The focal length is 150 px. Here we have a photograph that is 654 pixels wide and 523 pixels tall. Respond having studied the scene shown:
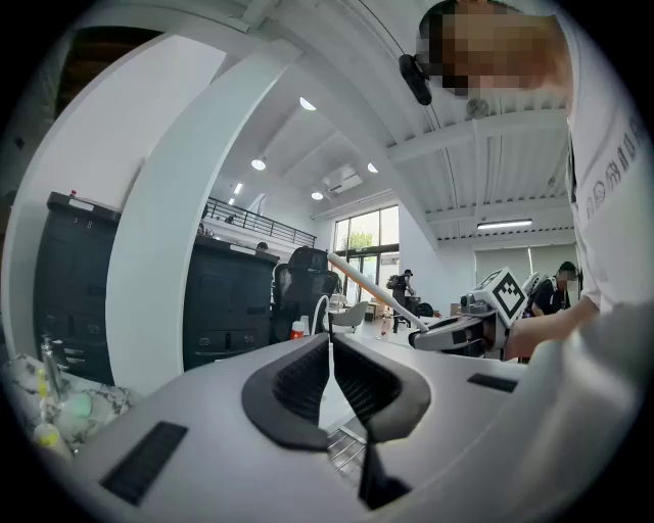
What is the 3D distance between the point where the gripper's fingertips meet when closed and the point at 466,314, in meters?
0.243

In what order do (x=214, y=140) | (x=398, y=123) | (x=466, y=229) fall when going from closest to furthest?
(x=214, y=140) < (x=398, y=123) < (x=466, y=229)

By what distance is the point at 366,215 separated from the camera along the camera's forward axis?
20.907 ft

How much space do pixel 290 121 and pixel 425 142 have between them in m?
3.665

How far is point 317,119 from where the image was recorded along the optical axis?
309.5cm

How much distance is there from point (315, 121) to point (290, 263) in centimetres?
415.5

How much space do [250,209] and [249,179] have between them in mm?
1181

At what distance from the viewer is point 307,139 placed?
381.4cm

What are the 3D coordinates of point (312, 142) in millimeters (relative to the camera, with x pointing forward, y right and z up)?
(3911, -473, 3496)

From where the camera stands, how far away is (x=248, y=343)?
707mm

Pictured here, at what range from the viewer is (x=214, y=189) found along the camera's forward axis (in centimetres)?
456.4

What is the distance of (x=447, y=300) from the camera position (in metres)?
3.767

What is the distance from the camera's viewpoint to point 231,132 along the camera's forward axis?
1.299ft

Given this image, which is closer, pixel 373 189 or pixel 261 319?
pixel 261 319

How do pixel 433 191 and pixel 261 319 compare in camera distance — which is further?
pixel 433 191

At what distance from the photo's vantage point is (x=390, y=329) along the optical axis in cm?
143.2

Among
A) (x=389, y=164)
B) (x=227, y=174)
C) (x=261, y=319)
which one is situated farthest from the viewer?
(x=227, y=174)

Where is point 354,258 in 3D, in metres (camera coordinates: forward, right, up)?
(6.535, 1.108, 0.057)

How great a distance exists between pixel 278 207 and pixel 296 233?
133.6 cm

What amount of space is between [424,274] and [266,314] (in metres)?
4.853

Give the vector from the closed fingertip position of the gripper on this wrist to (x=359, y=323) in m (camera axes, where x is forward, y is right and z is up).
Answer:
(1.408, 0.313, -0.602)

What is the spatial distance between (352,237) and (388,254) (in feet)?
6.199

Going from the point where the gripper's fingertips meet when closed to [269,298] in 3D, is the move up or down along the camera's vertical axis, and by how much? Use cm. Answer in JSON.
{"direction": "down", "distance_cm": 16.8}

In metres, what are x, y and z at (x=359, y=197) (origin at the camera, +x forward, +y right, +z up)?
(5.768, 1.220, 2.472)

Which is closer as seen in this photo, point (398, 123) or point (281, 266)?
point (281, 266)

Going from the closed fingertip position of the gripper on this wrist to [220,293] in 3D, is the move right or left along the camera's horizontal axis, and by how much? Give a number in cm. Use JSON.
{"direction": "left", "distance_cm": 50.8}

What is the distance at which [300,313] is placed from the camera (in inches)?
43.65
